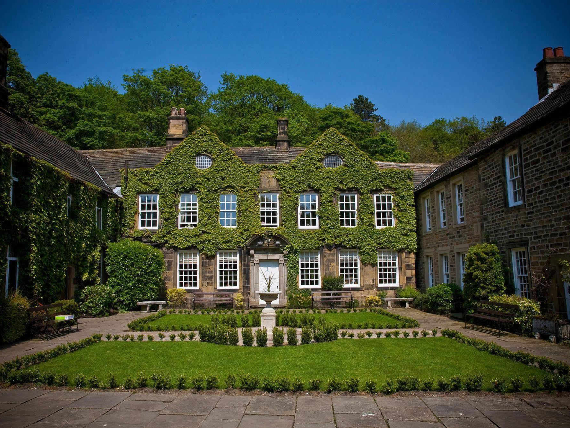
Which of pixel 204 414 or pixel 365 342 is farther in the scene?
pixel 365 342

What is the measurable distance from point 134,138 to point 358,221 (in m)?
23.5

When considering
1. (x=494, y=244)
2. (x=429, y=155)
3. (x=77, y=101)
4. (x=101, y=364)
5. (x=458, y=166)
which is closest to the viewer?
(x=101, y=364)

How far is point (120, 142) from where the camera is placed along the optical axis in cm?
3892

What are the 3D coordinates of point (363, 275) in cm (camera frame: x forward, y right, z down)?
(2367, 438, 347)

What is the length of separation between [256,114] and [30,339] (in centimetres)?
3169

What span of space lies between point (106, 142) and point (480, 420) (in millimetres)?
37092

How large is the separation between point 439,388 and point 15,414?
6.86m

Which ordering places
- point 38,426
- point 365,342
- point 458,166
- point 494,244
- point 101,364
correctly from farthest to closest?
point 458,166 > point 494,244 > point 365,342 > point 101,364 > point 38,426

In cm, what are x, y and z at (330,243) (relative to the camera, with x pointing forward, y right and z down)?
(2352, 255, 164)

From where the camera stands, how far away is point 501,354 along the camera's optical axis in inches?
387

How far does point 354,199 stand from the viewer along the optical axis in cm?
2452

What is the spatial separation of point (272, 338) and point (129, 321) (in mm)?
7226

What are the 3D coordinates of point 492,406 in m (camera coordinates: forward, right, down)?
(6.68, 3.25, 3.01)

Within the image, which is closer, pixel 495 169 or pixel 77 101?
pixel 495 169

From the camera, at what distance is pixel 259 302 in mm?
22420

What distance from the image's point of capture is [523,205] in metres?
14.6

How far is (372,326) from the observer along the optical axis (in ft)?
46.7

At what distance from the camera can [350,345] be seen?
36.0 ft

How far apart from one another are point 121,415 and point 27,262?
1056 centimetres

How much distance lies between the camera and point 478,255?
15.7 metres

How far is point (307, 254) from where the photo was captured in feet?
77.7
